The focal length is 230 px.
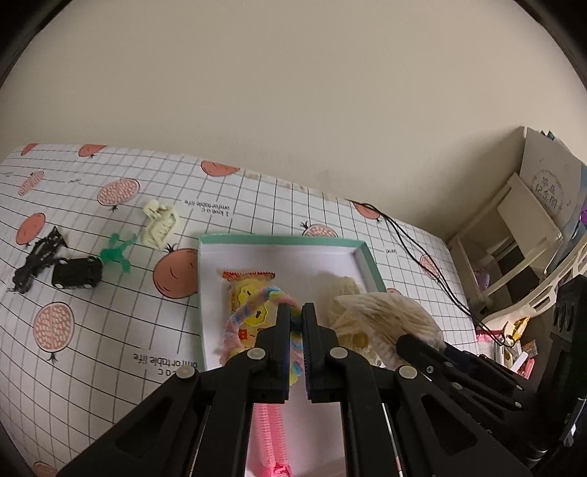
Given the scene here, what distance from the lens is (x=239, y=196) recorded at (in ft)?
1.072

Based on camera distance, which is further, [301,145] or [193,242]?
[301,145]

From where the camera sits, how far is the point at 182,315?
204mm

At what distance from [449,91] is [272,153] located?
1.237 ft

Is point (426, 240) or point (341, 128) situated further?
point (426, 240)

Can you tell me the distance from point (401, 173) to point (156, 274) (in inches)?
18.76

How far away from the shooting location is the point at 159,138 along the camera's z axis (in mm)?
345

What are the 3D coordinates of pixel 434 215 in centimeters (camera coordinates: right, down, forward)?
(37.3, -9.8, 50.3)

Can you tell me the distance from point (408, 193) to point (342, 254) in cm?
27.6

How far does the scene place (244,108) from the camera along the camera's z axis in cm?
32.6

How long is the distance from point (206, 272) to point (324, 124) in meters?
0.316

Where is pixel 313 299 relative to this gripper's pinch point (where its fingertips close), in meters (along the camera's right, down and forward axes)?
(0.025, 0.021, 0.135)

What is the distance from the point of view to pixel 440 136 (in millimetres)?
340

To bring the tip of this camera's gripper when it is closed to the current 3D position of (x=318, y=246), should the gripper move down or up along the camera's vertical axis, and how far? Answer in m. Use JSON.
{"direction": "up", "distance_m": 0.043}

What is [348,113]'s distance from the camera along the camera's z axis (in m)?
0.333

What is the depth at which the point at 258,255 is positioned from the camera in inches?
10.69

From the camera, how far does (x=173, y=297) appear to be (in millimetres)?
210

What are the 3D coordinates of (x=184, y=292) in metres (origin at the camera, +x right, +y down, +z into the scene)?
(-0.114, 0.043, 0.218)

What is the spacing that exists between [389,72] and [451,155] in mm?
229

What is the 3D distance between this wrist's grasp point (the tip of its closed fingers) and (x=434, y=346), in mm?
116

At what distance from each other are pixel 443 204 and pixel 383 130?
270 mm

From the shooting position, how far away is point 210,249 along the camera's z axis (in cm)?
24.5

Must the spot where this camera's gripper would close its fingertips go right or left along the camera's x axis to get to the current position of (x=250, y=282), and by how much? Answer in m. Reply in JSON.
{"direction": "left", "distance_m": 0.042}

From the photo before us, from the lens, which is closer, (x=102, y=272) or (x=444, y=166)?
(x=102, y=272)

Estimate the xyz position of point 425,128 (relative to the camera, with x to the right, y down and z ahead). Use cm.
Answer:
(26.0, -24.1, 33.4)

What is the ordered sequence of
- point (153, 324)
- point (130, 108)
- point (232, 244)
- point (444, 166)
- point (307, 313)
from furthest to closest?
1. point (444, 166)
2. point (130, 108)
3. point (232, 244)
4. point (153, 324)
5. point (307, 313)

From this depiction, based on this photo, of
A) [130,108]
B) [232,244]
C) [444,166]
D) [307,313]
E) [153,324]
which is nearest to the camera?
[307,313]
